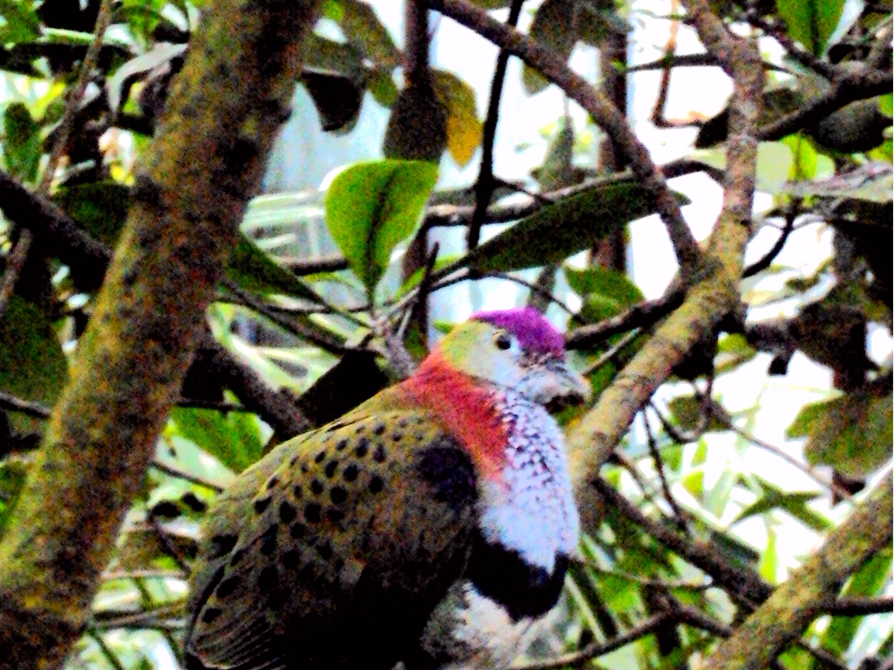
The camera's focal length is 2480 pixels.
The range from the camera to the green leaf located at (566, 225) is eighty-eight centimetres.
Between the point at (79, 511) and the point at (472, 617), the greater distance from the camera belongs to the point at (472, 617).
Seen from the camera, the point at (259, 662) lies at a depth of seventy-nine centimetres.
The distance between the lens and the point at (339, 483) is eighty centimetres.
